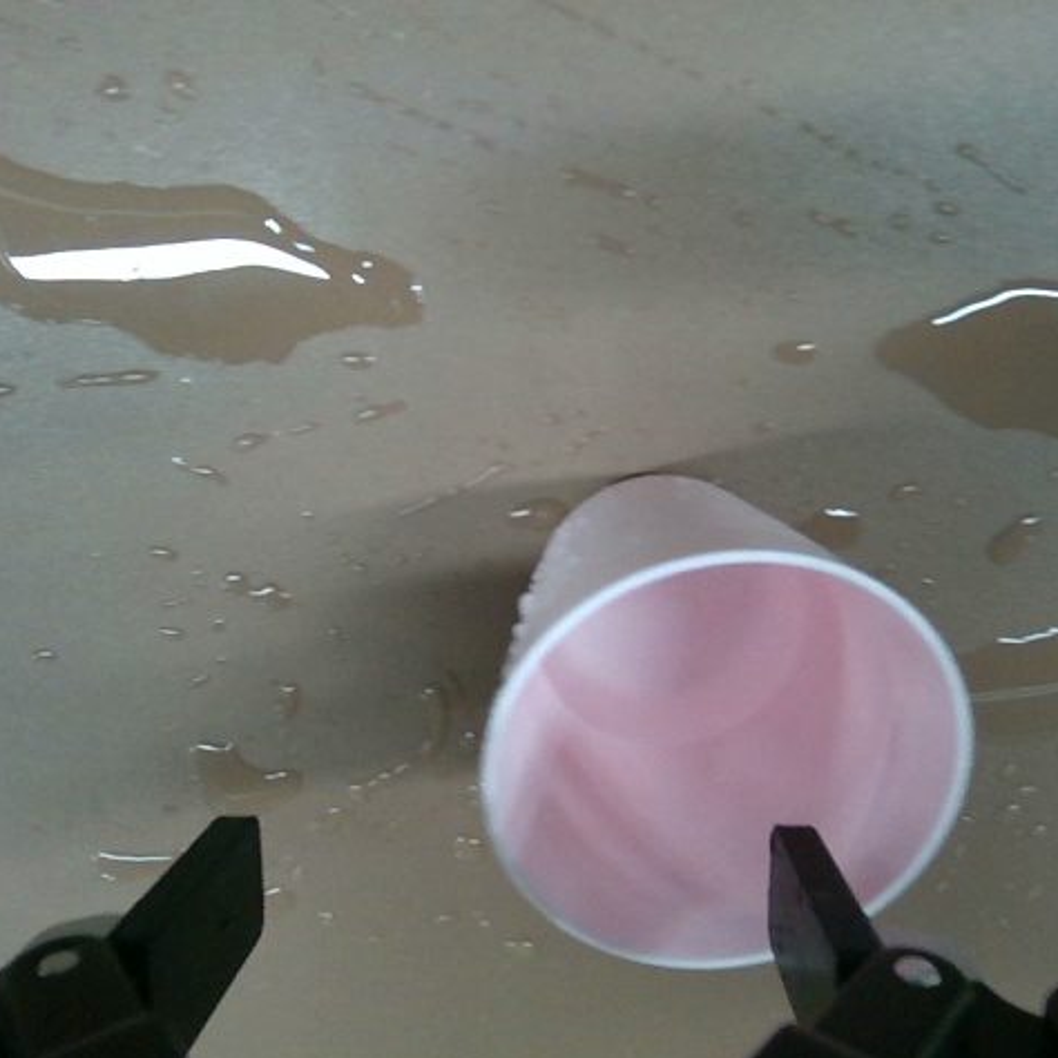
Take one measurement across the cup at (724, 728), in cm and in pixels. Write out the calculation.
Actual span ≈ 7.5 cm
Endpoints: (600, 948), (825, 551)
Apparent span = √((825 - 600)² + (948 - 551)²) = 456 px
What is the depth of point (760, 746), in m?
0.19
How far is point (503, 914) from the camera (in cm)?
24.9
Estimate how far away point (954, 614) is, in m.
0.22
